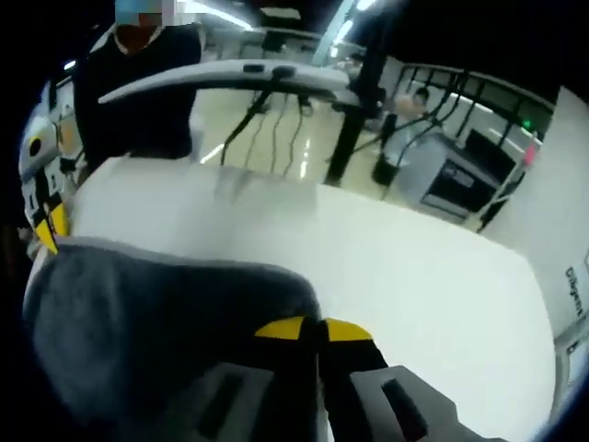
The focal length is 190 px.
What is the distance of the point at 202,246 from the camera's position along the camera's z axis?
146 mm

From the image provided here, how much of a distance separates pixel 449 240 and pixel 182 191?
0.365 metres

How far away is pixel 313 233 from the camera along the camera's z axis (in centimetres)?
18.6

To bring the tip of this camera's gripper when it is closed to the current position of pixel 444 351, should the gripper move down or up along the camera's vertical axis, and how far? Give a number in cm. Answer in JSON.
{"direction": "down", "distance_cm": 6.0}

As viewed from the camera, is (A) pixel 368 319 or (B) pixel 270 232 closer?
(A) pixel 368 319

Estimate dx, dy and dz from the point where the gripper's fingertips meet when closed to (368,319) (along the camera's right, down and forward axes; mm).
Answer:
(37, 16, 9)

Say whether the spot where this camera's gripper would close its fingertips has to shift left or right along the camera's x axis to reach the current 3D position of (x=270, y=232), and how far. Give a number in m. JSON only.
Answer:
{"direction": "left", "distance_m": 0.044}

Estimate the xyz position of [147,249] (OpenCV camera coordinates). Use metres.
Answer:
(-0.138, 0.017, 0.128)

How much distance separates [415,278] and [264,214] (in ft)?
0.550

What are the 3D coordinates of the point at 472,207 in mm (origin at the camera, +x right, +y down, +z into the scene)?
(1905, -249, 1629)

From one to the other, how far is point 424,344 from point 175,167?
13.53 inches

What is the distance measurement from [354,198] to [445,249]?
151 mm

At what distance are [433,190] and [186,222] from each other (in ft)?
6.591

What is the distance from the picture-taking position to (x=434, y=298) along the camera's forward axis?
0.533 ft

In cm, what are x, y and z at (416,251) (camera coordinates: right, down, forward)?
(12.9, 2.7, 20.3)

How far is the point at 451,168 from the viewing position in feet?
4.483

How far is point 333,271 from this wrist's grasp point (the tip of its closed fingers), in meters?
0.041

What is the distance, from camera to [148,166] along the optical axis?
0.199 metres

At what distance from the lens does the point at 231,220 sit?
0.173 m

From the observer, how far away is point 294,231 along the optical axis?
182mm

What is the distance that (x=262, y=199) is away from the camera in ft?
0.661

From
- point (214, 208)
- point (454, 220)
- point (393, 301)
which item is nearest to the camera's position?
point (393, 301)

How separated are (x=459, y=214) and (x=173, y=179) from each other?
2473 mm

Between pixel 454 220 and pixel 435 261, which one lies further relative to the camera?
pixel 454 220

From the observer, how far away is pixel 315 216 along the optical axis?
201 millimetres

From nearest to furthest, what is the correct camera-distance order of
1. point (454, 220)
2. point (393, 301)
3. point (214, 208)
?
1. point (393, 301)
2. point (214, 208)
3. point (454, 220)

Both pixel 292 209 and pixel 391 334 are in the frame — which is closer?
pixel 391 334
